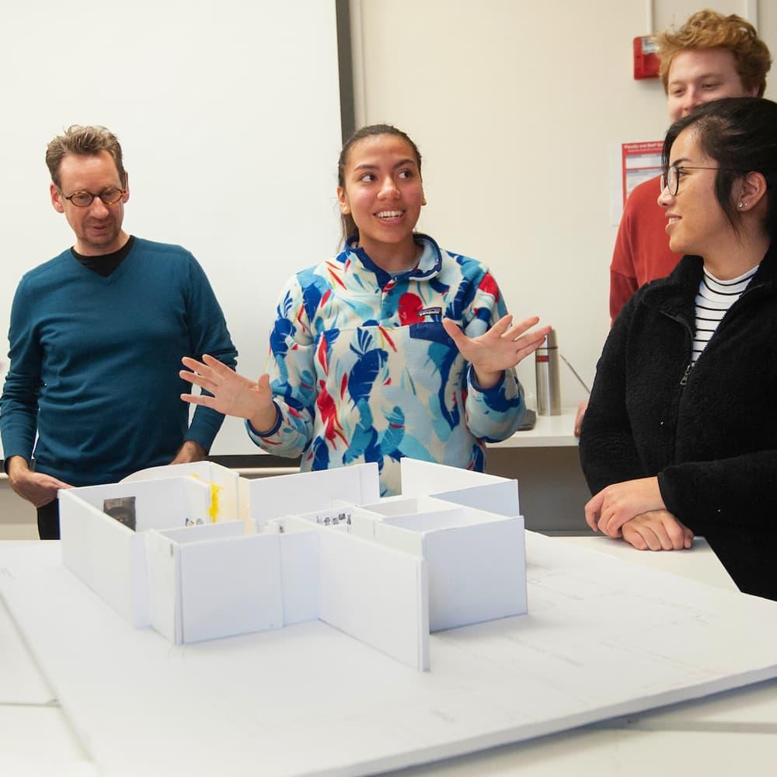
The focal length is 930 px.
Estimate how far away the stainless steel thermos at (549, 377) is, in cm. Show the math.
Edges: (550, 328), (553, 415)
True size parallel to the image plane ≈ 28.6 cm
Apparent size = √((553 - 550)² + (415 - 328)²) = 87 px
Depth = focal length · true size / apparent size = 930 · 28.6 / 87 = 305.7 cm
